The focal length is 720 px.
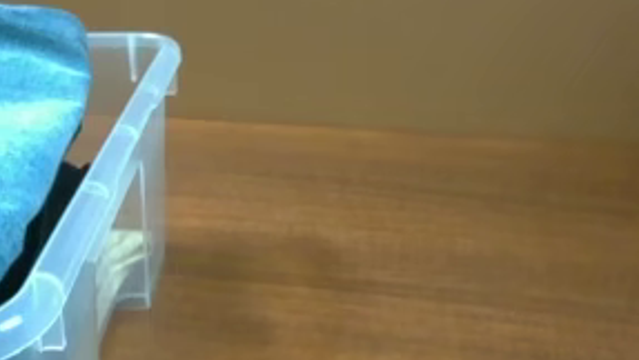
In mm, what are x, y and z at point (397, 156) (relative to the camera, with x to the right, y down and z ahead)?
(64, -20, 588)

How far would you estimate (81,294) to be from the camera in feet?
0.79

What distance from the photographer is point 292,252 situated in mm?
467

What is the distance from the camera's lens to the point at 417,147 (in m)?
0.60

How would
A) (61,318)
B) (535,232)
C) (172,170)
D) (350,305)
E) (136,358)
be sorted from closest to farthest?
(61,318)
(136,358)
(350,305)
(535,232)
(172,170)

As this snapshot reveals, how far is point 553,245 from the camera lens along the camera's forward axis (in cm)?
47.5

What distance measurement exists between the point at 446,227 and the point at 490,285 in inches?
2.58

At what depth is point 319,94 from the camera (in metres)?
0.63

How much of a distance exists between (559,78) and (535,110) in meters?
0.03

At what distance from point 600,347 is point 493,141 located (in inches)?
10.15

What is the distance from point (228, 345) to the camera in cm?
39.0

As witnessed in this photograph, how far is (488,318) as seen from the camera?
411 millimetres

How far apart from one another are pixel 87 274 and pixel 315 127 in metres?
0.41

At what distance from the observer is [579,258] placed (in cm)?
46.2

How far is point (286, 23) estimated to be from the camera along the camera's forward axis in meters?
0.60

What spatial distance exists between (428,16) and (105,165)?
37.1 cm

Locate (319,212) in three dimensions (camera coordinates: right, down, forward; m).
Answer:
(0.000, 0.022, 0.509)

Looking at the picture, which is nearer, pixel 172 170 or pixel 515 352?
pixel 515 352

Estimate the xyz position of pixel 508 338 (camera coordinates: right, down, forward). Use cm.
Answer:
(10.3, 8.6, 39.6)

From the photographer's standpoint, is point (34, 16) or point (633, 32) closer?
point (34, 16)

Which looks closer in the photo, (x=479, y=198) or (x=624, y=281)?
(x=624, y=281)

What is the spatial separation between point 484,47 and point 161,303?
337 mm

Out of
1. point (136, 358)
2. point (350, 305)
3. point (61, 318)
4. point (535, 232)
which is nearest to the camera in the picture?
point (61, 318)
